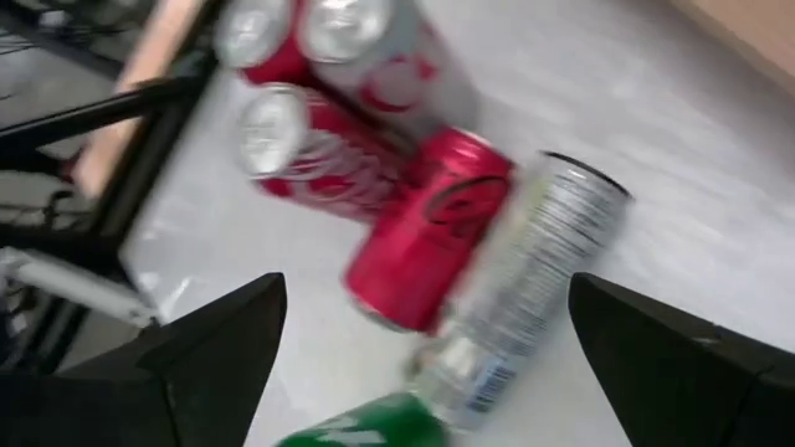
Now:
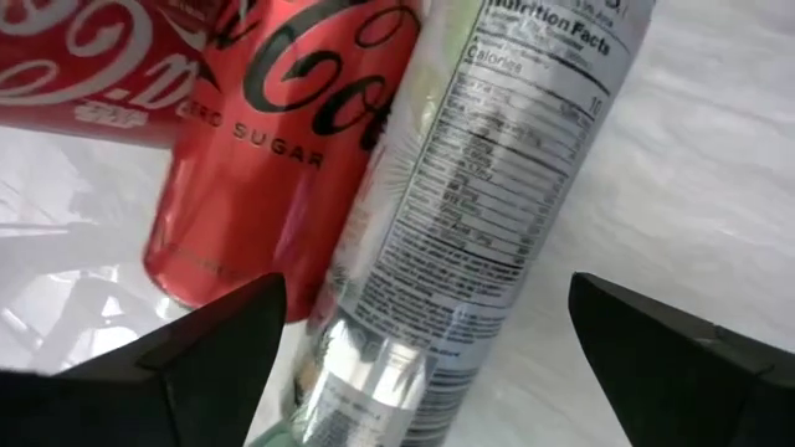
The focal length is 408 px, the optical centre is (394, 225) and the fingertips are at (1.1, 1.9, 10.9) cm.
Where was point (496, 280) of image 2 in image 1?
[532, 325]
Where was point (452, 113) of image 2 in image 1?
[522, 243]
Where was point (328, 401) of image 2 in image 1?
[436, 373]
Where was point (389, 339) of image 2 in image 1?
[475, 345]
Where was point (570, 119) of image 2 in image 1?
[577, 255]
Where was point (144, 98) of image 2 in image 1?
[360, 199]
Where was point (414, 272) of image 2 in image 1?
[492, 313]
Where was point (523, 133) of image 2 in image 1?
[554, 258]
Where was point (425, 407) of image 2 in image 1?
[488, 386]
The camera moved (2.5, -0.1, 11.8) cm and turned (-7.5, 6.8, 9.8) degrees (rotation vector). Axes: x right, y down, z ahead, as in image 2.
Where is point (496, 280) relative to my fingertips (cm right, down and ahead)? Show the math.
In image 1: (532, 325)
Lens distortion: small
With the camera's turn undone = (532, 325) rotated by (7.5, -6.8, -9.8) degrees = (488, 248)
Disparity in y = 248 - 280 = -32 px
Pixels from centre = 248 - 225 = 23 px
Depth = (focal length * move down - pixels from centre * move ahead) / disparity = (408 * (-0.1) - 23 * 11.8) / (-32) = (-40.8 - 271.4) / (-32) = -312.2 / (-32) = 9.8 cm
Right of the camera = (x - centre x) * depth / focal length = (496 - 394) * 9.8 / 408 = 2.5 cm
Down from the camera = (y - centre y) * depth / focal length = (280 - 225) * 9.8 / 408 = 1.3 cm
Offset = (right, down, depth) - fingertips = (2.5, 1.3, 9.8) - (1.1, 1.9, 10.9) = (1.4, -0.6, -1.1) cm
Would closing now pinch that exact spot? yes
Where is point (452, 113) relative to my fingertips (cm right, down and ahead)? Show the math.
In image 1: (522, 243)
Lens distortion: small
With the camera's turn undone = (522, 243) rotated by (7.5, -6.8, -9.8) degrees = (468, 172)
Disparity in y = 172 - 113 = 59 px
Pixels from centre = 172 - 225 = -53 px
Depth = (focal length * move down - pixels from centre * move ahead) / disparity = (408 * (-0.1) - (-53) * 11.8) / 59 = (-40.8 - (-625.4)) / 59 = 584.6 / 59 = 9.9 cm
Right of the camera = (x - centre x) * depth / focal length = (452 - 394) * 9.9 / 408 = 1.4 cm
Down from the camera = (y - centre y) * depth / focal length = (113 - 225) * 9.9 / 408 = -2.7 cm
Offset = (right, down, depth) - fingertips = (1.4, -2.7, 9.9) - (1.1, 1.9, 10.9) = (0.3, -4.6, -1.0) cm
Would closing now pinch that exact spot? no
